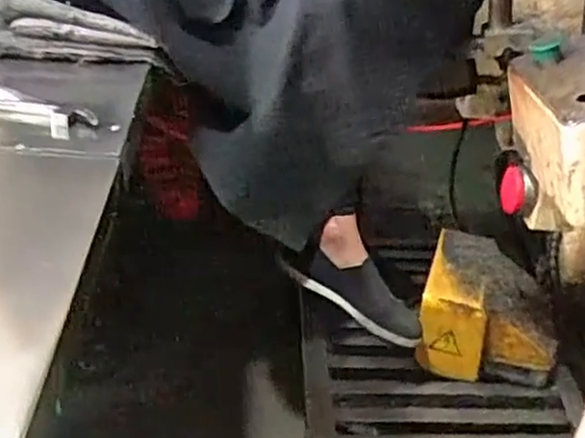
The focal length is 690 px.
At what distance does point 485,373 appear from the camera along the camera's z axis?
1101 millimetres

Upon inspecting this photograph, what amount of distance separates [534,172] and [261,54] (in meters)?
0.444

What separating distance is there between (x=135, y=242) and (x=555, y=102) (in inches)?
24.40

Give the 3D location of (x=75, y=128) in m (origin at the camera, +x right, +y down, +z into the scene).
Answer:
(-0.232, -0.097, 0.748)

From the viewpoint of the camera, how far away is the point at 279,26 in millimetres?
1020

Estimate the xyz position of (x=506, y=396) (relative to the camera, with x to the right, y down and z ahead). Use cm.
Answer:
(34.1, 28.3, 108.8)

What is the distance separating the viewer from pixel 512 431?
1039 mm

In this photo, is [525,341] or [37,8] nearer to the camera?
[37,8]

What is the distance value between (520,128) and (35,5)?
64.5 centimetres

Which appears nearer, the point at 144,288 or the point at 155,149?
the point at 155,149

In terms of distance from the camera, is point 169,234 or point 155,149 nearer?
point 155,149

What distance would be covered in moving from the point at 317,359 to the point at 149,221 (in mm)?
358

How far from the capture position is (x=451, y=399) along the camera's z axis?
3.576ft

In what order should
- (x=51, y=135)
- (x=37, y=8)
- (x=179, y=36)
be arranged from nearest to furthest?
(x=51, y=135)
(x=37, y=8)
(x=179, y=36)

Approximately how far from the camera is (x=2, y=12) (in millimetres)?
889

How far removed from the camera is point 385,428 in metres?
1.033

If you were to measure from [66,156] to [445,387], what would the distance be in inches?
28.06

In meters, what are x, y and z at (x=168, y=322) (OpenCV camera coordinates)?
(-0.194, 0.163, 1.093)

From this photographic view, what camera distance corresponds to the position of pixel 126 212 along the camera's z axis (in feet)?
3.303

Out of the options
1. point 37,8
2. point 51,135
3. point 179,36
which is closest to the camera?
point 51,135

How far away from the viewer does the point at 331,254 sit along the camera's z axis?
1059 mm

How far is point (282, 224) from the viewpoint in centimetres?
107.2

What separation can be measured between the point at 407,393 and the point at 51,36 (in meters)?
0.740
